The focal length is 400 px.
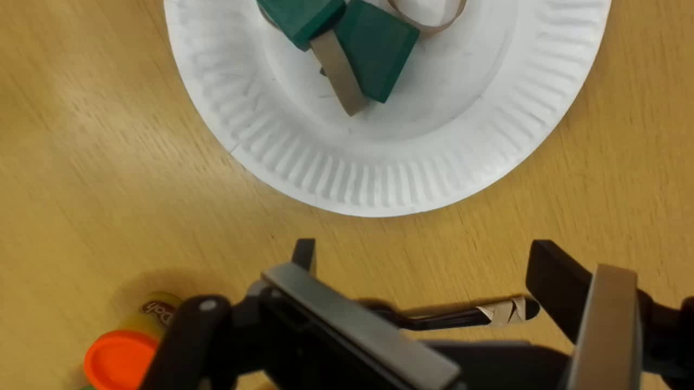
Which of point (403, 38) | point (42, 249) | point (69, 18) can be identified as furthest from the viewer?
point (42, 249)

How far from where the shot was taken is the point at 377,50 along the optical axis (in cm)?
20.1

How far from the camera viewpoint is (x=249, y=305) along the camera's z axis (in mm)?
113

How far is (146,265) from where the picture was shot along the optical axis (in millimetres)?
279

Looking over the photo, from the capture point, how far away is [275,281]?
0.116 m

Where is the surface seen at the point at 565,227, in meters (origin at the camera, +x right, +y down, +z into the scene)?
(0.143, 0.020, 0.262)

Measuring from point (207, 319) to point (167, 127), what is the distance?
180mm

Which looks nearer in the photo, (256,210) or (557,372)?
(557,372)

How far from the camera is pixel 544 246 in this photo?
0.499 ft

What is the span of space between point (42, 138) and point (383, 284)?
0.238 metres

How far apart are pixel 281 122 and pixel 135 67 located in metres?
0.088

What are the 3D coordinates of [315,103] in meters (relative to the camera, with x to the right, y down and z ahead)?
(-0.020, -0.056, 0.236)

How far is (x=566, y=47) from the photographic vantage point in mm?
212

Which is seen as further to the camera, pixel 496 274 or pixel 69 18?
pixel 496 274

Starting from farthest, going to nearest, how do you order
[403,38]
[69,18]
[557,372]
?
[69,18], [403,38], [557,372]

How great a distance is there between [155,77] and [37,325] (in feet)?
0.714

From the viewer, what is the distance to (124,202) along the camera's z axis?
0.858 ft

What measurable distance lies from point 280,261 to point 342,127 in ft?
0.340

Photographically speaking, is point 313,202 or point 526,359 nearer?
point 526,359

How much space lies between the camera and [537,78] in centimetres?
22.0

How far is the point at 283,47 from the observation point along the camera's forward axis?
0.738ft

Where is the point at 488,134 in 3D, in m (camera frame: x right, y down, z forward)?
(0.082, -0.037, 0.234)

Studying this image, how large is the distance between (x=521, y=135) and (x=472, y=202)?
52 mm
